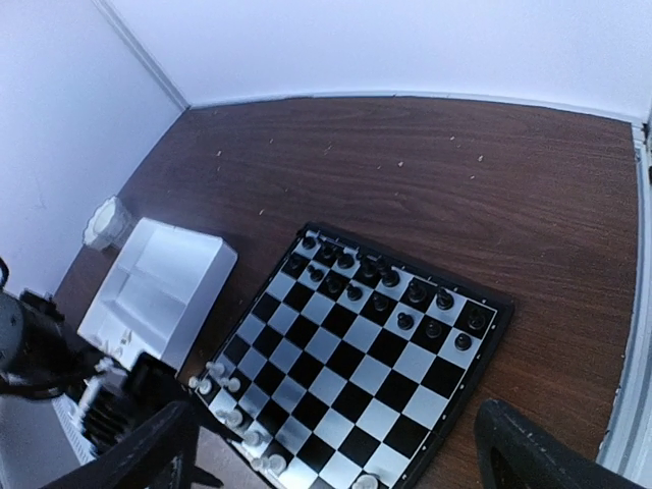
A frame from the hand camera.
What is the Euclidean distance between the spot at 185,432 and the spot at 552,177, in centimetres?
=> approximately 44.5 cm
Of the spot at 467,392 and the spot at 185,432, which has the smaller depth?
=> the spot at 185,432
How far apart are the spot at 537,463 and the spot at 202,93 in real space, point to point, in centimetres?
=> approximately 106.2 cm
Taking depth into account, what's the distance between the spot at 467,392 and the spot at 562,384, in centimetres?
=> approximately 9.5 cm
Is the spot at 562,384 more distant from the camera than 10 cm?
=> yep
Guess how far the spot at 346,316 is from the lens. I need it in centimetres.
=> approximately 36.3 cm
What's the z-distance of the spot at 552,177 from the camera, in centimetres?
=> approximately 36.6 cm
